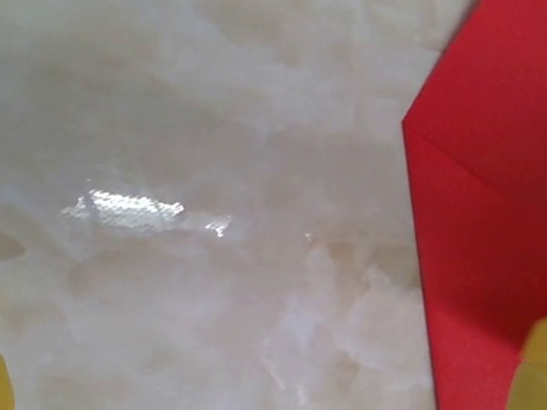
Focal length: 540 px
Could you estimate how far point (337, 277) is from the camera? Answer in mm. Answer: 168 millimeters
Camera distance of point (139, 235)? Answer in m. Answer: 0.141 meters
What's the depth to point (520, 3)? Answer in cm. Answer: 19.3 centimeters
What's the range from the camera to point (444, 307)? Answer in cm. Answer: 18.7 centimeters
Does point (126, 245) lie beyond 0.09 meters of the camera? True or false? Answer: True
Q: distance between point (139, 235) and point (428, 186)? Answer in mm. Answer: 97 millimeters
